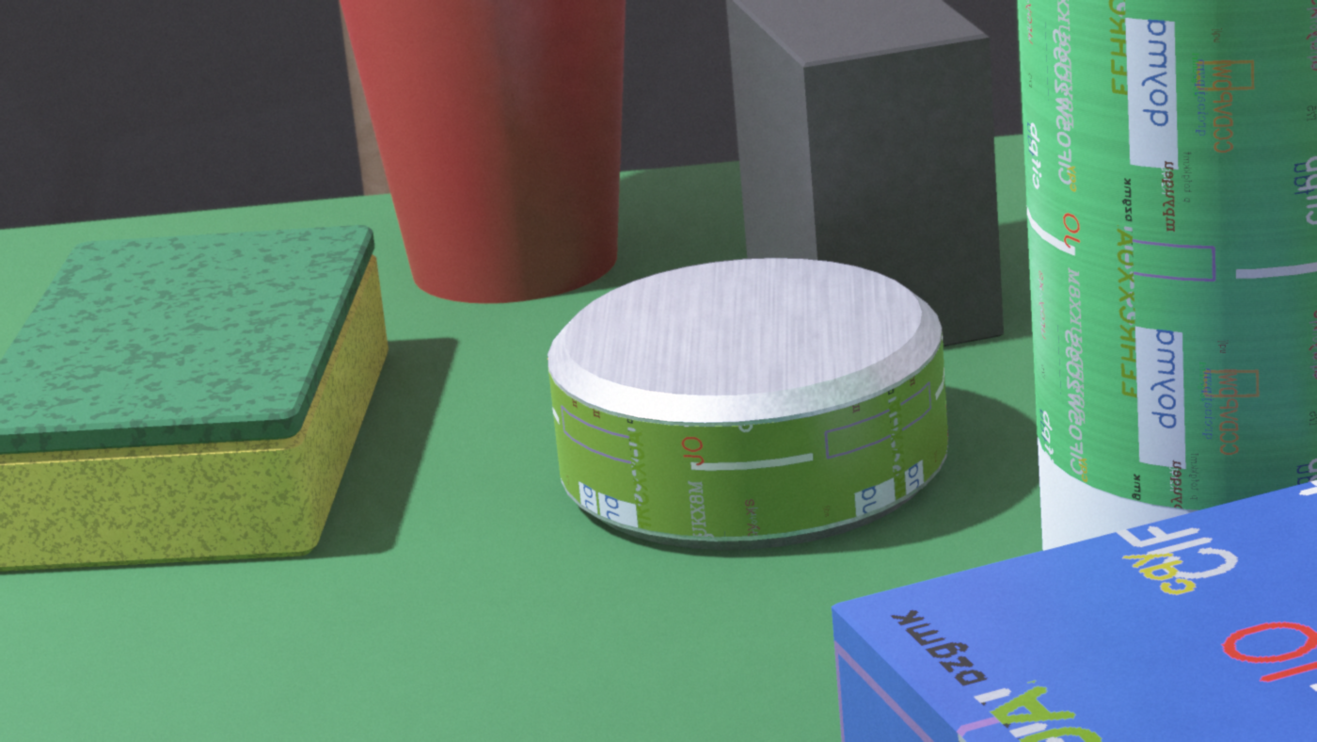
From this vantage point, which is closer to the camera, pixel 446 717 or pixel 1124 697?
pixel 1124 697

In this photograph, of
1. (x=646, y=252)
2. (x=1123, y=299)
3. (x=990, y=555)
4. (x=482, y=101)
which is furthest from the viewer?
(x=646, y=252)

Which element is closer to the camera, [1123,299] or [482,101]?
[1123,299]

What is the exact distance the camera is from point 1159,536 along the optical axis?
1.763 feet

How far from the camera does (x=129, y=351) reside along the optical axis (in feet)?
2.303

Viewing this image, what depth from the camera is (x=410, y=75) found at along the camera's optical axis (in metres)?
0.776

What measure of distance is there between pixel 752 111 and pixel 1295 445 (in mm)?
240

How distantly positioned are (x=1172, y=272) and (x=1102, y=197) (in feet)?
0.059

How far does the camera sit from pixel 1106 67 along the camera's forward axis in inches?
21.44

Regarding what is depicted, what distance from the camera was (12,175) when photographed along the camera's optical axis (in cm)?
292.5

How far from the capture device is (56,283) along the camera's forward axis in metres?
0.746

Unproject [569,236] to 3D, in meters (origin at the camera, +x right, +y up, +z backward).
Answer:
(-0.022, 0.034, -0.799)

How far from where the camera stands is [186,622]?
25.68 inches

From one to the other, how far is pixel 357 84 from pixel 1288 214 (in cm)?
217.7

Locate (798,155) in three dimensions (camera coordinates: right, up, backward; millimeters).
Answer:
(32, 50, -734)

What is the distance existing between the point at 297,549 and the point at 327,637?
1.51 inches

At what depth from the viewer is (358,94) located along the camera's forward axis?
268.4 centimetres
